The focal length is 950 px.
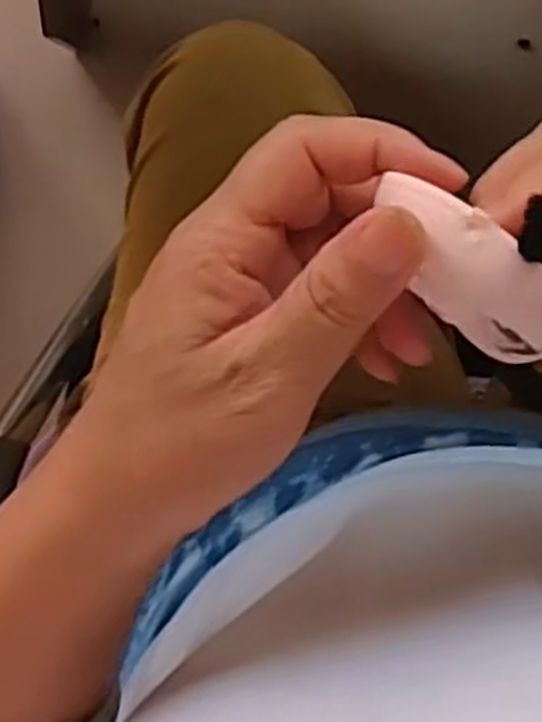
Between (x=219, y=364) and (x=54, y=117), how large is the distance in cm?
84.3

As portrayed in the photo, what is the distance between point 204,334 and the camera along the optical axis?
0.235 metres

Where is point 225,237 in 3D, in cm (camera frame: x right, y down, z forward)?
(-1.1, -3.1, 23.6)

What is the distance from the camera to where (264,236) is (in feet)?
0.780

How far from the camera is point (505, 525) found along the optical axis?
1.020ft

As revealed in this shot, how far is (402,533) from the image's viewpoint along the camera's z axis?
0.316m

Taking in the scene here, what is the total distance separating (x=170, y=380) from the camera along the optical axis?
0.236m

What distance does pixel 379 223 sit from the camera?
0.217 metres

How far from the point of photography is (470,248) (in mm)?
218

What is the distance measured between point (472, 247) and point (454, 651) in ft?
0.373

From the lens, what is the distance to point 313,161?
236 mm

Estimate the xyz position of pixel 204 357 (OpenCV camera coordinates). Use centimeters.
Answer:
(-1.6, -0.2, 23.4)

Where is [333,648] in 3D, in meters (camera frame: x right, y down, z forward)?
(0.018, 0.075, 0.279)

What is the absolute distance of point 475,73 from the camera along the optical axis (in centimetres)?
98.3
